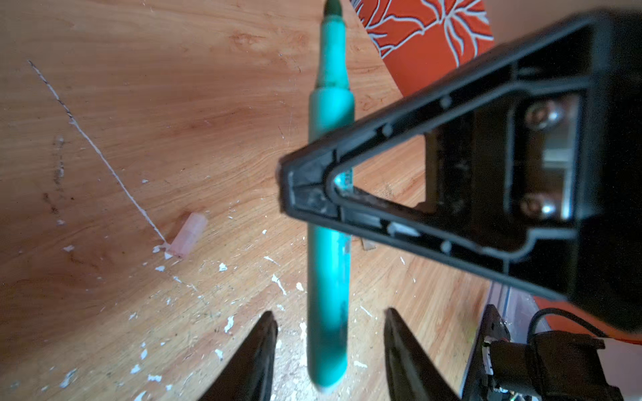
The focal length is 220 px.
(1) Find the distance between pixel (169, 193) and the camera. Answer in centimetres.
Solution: About 20.0 centimetres
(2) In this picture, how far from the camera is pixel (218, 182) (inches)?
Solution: About 9.0 inches
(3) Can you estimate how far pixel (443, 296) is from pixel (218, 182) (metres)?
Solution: About 0.377 metres
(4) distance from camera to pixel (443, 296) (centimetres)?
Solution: About 37.2 centimetres
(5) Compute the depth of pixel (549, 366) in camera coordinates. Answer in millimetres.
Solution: About 296 millimetres
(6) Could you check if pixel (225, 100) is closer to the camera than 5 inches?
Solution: No
